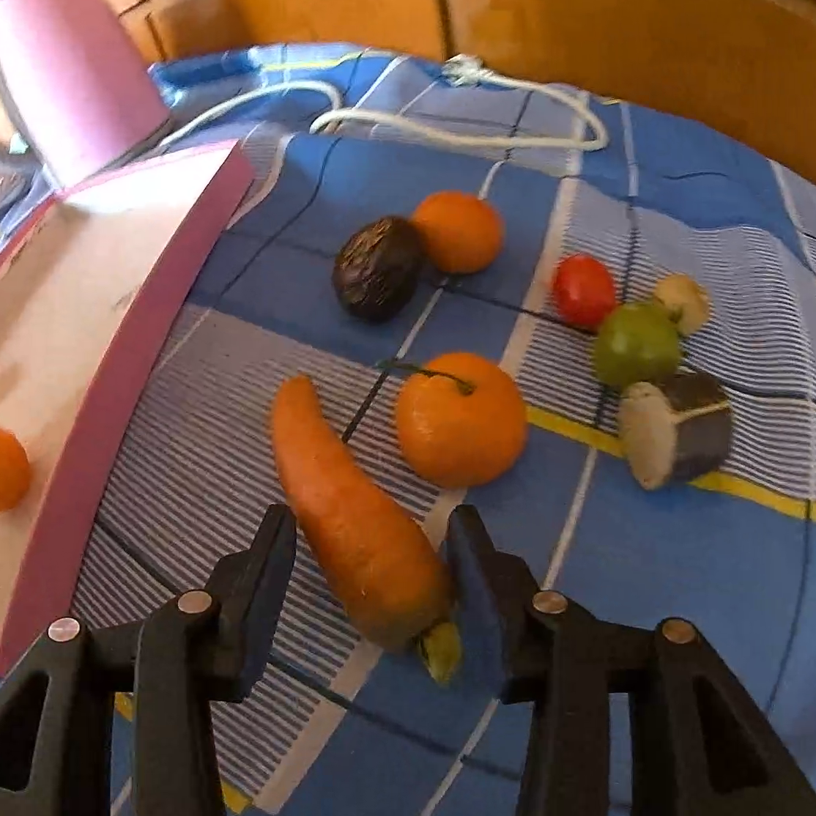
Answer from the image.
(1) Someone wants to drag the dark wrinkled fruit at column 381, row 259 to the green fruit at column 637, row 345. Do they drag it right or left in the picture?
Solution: right
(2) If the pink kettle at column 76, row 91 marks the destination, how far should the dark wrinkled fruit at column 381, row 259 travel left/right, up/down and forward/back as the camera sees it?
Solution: 10.1 inches to the left, 8.4 inches up and 3.9 inches forward
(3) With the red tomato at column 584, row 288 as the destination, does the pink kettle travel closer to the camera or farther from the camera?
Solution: closer
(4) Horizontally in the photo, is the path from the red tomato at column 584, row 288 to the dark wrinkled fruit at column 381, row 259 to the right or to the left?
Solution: left
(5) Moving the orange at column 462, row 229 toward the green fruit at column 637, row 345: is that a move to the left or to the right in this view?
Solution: right
